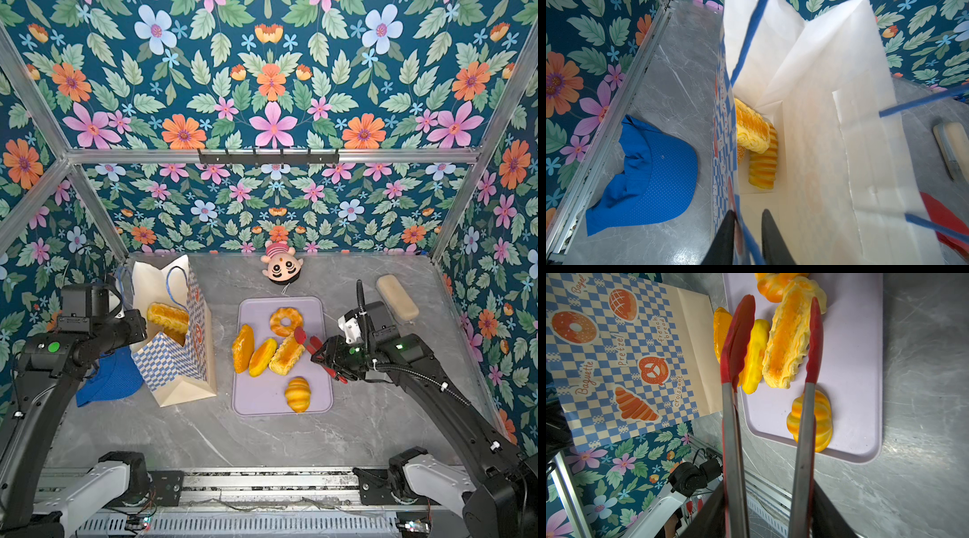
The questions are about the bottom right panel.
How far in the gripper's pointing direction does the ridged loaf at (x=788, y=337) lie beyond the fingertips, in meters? 0.152 m or so.
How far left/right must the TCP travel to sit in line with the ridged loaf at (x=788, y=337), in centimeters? For the ridged loaf at (x=788, y=337): 3.1 cm right.
